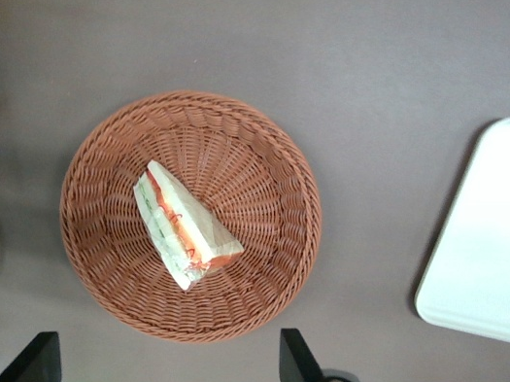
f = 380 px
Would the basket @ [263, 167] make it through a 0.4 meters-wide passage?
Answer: Yes.
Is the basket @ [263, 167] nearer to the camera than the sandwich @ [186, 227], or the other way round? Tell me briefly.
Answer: Pretty sure it's the sandwich.
